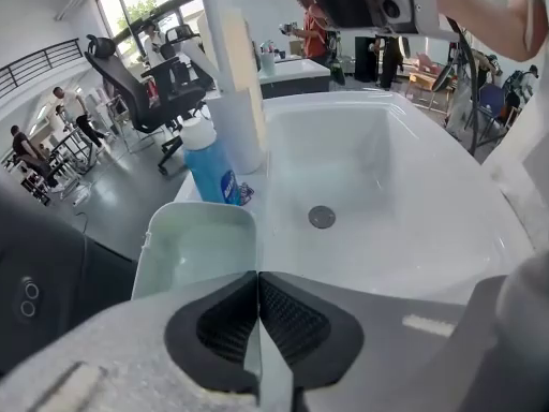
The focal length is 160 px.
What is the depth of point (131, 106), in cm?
83.3
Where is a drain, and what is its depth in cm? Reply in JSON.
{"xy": [322, 217], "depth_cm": 33.6}
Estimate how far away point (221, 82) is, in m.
0.157
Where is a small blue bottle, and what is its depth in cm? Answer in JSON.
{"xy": [205, 156], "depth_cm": 12.5}
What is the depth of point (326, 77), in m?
0.722
